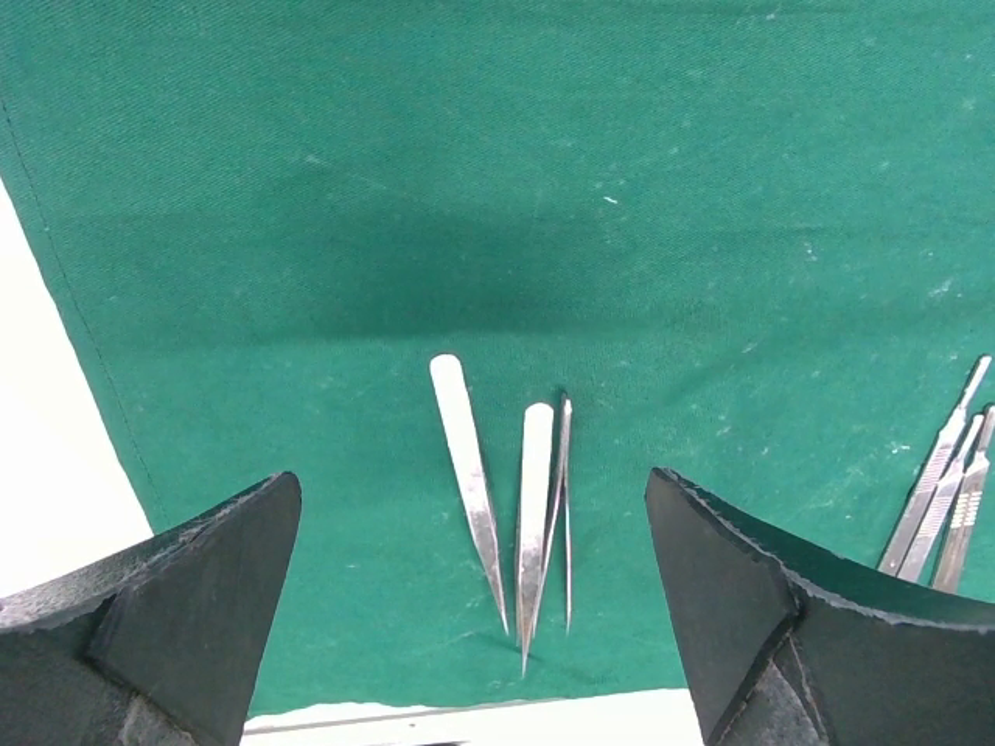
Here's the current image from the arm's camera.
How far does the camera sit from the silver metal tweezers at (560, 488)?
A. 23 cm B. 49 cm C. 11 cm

A

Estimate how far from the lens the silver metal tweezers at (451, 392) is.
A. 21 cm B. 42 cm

A

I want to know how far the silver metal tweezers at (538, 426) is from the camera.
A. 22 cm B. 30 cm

A

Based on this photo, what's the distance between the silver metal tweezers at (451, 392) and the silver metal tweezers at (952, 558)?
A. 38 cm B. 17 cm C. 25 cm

C

